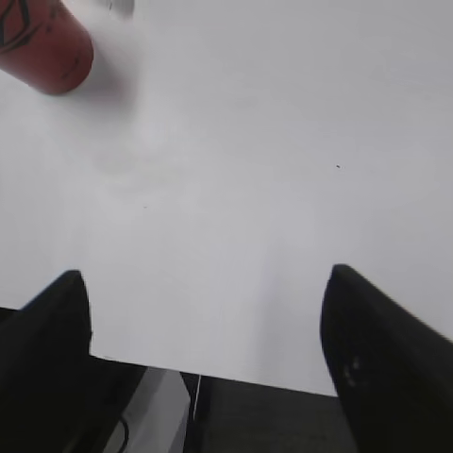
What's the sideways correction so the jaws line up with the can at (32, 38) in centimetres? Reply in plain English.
Best guess: 8.8 centimeters to the left.

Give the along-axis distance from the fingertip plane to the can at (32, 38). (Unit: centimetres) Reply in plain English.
16.2 centimeters along the approach axis.

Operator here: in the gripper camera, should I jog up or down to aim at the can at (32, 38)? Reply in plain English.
In the picture, up.

